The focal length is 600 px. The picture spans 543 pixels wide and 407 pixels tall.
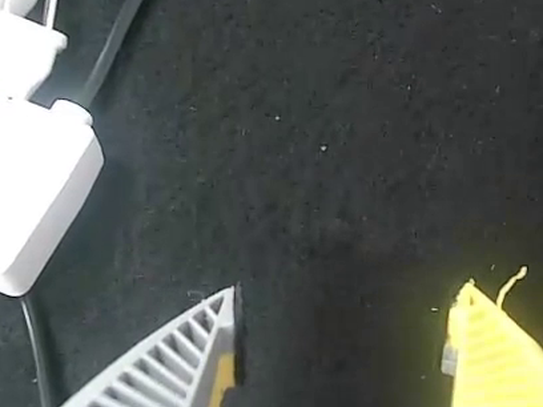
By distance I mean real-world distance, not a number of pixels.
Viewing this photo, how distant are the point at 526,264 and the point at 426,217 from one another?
28mm

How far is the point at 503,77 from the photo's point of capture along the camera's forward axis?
17.6 cm

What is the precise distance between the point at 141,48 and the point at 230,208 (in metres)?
0.07

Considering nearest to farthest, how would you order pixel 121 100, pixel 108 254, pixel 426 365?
pixel 426 365
pixel 108 254
pixel 121 100

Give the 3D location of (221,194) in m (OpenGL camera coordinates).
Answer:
(-0.014, 0.002, -0.174)

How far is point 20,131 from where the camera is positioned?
16.6 cm

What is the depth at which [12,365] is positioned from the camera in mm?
162

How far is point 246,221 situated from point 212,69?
54mm

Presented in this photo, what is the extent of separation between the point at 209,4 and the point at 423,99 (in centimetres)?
7.8

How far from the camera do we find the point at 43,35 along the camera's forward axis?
0.19m

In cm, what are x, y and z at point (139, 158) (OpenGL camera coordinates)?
(-3.9, 1.3, -18.2)

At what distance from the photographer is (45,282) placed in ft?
0.56

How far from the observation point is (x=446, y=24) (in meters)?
0.19

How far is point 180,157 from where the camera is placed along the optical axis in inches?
7.11

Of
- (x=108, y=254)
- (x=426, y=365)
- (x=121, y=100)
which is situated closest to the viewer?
(x=426, y=365)

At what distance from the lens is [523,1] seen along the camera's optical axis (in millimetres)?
186

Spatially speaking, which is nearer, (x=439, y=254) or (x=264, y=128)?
(x=439, y=254)

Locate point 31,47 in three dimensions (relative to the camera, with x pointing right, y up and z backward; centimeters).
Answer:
(-7.2, 4.7, -18.8)

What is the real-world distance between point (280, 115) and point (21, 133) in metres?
0.07

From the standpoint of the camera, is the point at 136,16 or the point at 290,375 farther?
the point at 136,16

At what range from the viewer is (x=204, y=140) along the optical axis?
18.2 centimetres

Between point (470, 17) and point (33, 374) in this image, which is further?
point (470, 17)

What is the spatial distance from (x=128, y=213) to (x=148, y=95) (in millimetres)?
40
